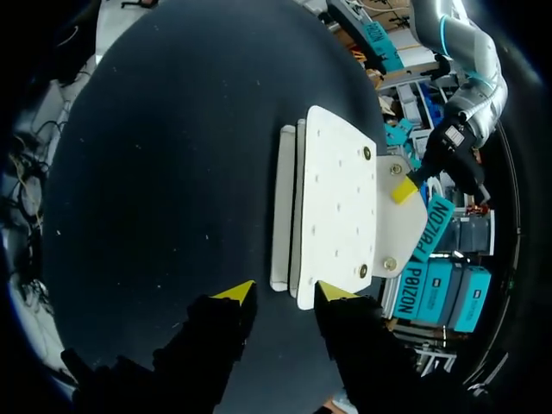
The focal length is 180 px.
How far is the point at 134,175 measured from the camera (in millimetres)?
102

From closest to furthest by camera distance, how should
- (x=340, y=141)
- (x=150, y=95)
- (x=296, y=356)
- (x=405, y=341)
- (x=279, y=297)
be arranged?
1. (x=150, y=95)
2. (x=340, y=141)
3. (x=279, y=297)
4. (x=296, y=356)
5. (x=405, y=341)

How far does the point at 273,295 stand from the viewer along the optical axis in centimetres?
19.9

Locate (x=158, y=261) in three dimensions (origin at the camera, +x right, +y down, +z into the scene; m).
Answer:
(-0.102, 0.038, 0.116)

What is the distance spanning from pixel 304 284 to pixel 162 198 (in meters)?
0.140

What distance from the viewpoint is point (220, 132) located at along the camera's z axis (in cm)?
15.3

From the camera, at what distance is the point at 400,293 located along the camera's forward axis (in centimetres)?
82.8

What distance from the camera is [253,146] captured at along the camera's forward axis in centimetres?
17.9

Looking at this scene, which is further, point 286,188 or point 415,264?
point 415,264

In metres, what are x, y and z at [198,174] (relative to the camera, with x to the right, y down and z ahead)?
(-0.075, -0.034, 0.142)

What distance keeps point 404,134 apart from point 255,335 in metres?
2.543

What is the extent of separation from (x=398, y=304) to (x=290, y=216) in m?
1.052

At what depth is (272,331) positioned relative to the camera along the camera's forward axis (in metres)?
0.197

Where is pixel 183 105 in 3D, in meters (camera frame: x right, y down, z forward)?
(-0.093, -0.098, 0.124)

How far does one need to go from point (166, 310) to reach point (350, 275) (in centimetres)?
19.4

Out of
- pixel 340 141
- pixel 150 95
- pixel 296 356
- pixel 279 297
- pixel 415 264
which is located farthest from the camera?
pixel 415 264

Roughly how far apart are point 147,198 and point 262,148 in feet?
0.415

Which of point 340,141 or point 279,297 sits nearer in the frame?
point 340,141

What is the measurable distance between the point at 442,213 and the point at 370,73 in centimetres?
317.1

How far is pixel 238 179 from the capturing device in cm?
16.9

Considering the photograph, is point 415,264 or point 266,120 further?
point 415,264

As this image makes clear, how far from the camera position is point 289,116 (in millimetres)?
214

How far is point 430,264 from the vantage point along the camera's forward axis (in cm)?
73.0
